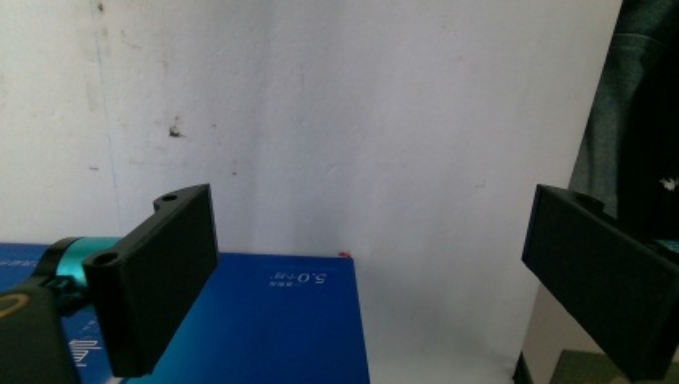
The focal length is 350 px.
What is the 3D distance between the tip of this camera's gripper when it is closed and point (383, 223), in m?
0.12

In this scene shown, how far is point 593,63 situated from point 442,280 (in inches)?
6.61

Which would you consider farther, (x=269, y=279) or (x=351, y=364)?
(x=269, y=279)

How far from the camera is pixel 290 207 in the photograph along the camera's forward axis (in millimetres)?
230

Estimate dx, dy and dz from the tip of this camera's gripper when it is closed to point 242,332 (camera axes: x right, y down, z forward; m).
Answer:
(-0.056, 0.059, 0.052)

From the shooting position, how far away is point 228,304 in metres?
0.18

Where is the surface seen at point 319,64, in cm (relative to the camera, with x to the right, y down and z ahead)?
(-1.2, -7.5, 20.3)

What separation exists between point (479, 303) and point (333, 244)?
12.0 cm

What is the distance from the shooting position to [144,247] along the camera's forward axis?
6.9 cm

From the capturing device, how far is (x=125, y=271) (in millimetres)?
62

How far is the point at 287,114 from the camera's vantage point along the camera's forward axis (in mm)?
212

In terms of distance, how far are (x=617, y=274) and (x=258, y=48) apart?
0.19 m

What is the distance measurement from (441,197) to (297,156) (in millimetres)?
99

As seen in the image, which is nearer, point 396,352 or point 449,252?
point 449,252

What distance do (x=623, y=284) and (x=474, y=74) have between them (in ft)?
0.55

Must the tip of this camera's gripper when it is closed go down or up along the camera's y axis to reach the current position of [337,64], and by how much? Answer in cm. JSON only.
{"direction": "up", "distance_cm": 8.2}

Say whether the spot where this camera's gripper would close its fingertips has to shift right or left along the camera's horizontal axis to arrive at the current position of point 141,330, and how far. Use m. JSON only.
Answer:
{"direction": "left", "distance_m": 0.048}

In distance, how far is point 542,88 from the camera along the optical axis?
212mm

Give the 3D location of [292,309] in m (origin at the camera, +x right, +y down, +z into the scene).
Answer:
(-0.025, 0.062, 0.183)

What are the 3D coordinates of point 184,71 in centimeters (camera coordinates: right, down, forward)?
(-9.0, -7.1, 20.2)

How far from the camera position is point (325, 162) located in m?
0.22

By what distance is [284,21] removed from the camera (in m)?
0.20

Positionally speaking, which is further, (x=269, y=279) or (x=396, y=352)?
(x=396, y=352)

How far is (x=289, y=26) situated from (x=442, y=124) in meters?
0.11

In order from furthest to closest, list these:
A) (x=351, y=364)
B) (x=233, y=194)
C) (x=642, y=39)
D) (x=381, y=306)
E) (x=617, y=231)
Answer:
(x=642, y=39)
(x=381, y=306)
(x=233, y=194)
(x=351, y=364)
(x=617, y=231)

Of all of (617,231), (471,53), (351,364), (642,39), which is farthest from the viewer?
(642,39)

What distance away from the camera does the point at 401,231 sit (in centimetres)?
23.8
